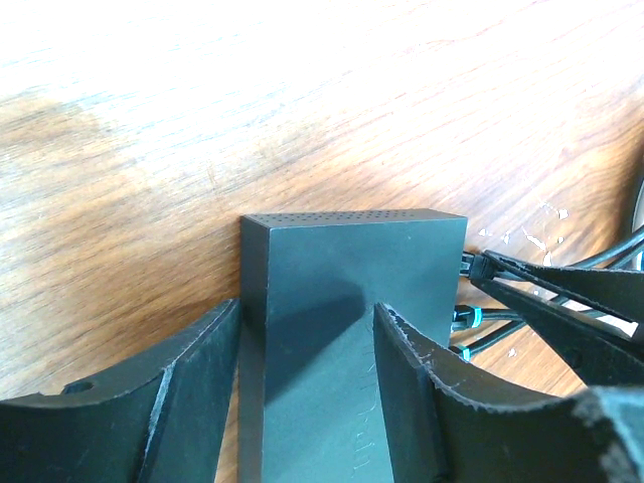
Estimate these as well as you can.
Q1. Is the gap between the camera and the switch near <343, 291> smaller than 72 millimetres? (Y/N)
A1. N

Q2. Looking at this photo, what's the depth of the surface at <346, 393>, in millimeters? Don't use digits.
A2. one hundred sixty-one millimetres

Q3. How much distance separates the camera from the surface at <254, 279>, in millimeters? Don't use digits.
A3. one hundred forty millimetres

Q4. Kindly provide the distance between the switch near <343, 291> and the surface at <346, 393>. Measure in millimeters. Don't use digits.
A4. forty-six millimetres

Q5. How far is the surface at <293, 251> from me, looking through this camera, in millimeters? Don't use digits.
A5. one hundred thirty-three millimetres

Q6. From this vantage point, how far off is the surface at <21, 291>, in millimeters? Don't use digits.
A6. one hundred fifteen millimetres

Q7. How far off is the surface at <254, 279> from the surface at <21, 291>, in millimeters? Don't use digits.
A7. sixty-nine millimetres

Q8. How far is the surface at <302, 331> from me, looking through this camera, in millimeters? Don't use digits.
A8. one hundred forty-two millimetres

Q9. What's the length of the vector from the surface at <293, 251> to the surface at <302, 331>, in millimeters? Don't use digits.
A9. thirty-one millimetres

